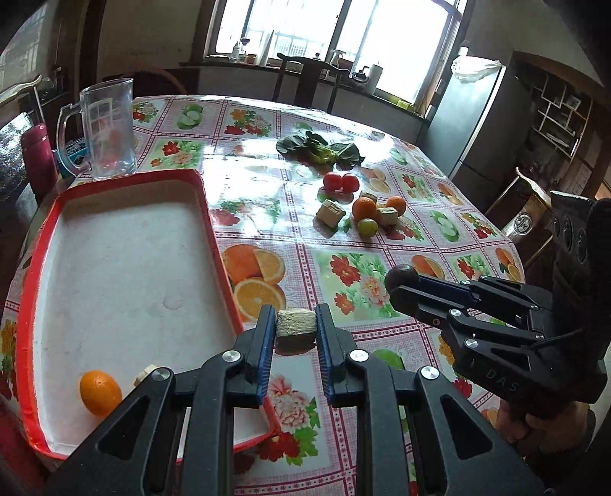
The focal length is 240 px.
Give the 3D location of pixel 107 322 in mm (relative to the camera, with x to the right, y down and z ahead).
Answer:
(-159, 62, 147)

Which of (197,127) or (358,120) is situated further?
(358,120)

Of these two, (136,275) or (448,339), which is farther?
(136,275)

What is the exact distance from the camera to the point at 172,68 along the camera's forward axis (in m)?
1.073

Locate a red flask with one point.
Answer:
(38, 152)

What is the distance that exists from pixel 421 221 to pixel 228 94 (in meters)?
1.507

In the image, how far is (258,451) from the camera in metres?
0.120

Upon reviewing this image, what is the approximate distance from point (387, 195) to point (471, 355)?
0.385m

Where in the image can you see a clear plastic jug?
[109,129]

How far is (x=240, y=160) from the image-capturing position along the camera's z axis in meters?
0.369

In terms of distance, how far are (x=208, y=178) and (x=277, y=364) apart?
26.8cm

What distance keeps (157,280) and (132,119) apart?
0.239 metres

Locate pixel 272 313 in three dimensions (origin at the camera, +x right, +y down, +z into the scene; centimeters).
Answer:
(-1.0, 3.1, 11.3)

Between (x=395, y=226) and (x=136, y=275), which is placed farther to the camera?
(x=395, y=226)

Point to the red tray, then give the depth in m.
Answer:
(140, 273), 0.188 m

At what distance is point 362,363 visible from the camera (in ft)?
0.241

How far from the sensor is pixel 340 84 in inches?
50.64

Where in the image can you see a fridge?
[481, 126]

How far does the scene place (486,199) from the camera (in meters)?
1.272

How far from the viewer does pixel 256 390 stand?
67mm

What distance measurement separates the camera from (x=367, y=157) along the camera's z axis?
1.594 ft
